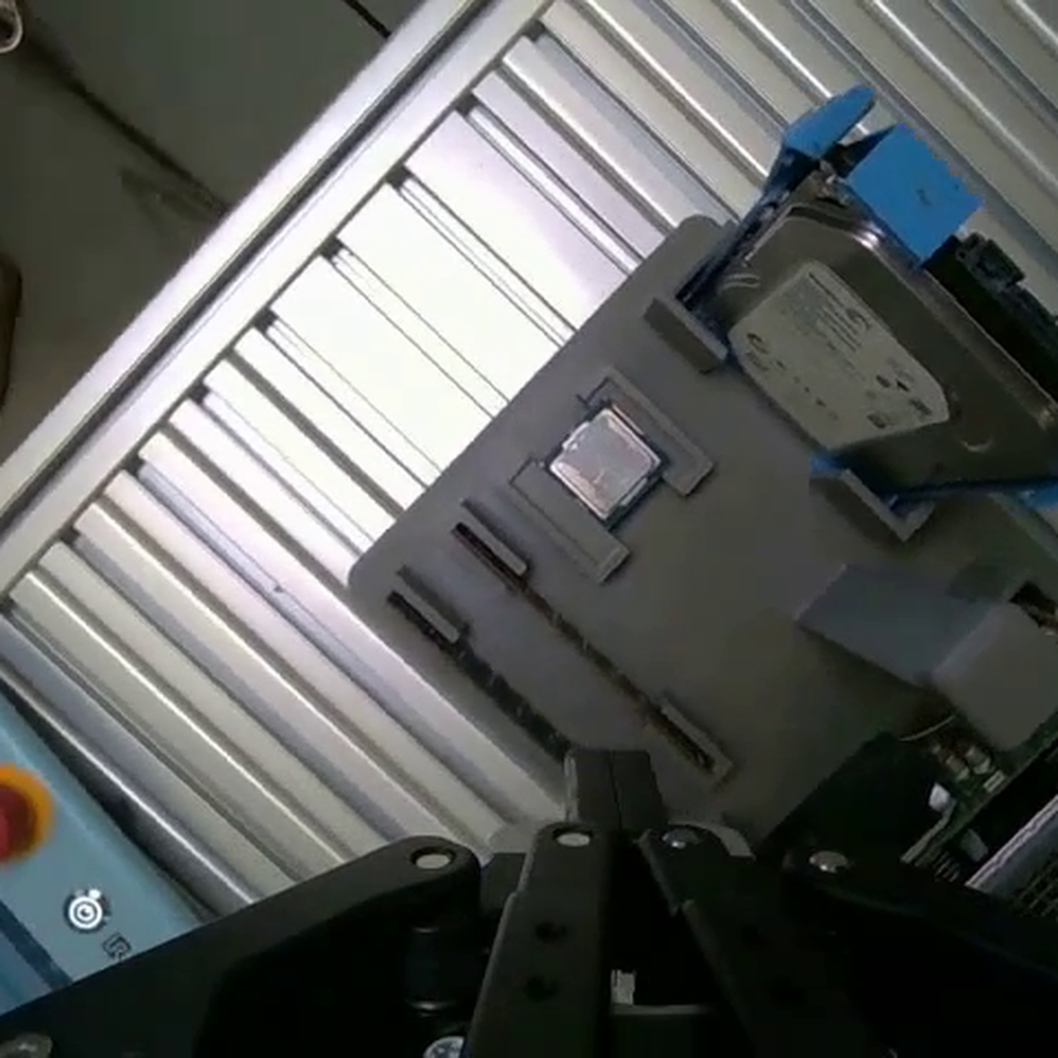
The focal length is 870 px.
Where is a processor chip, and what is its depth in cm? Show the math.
Pixel: (605, 463)
Endpoints: (573, 431), (639, 496)
Apparent size = √((639 - 573)² + (496 - 431)²) = 93 px
Physical size ≈ 3.6 cm
Distance = focal length × physical size / apparent size = 870 × 3.6 / 93 = 33.7 cm
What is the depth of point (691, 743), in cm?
33.9
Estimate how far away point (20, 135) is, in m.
1.036
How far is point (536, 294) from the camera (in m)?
0.350
